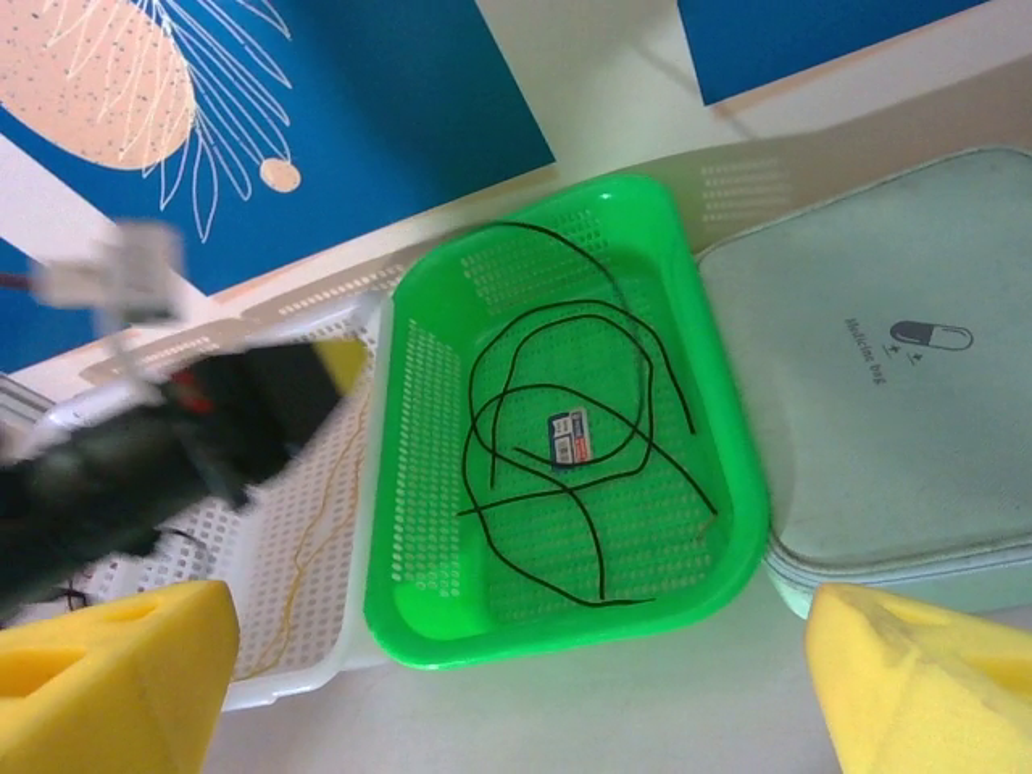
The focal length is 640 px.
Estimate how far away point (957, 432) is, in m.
0.319
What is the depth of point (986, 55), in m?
0.442
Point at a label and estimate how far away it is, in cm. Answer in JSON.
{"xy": [568, 428], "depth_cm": 53.1}
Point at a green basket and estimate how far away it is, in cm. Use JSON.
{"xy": [445, 605], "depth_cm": 46.2}
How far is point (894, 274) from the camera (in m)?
0.383
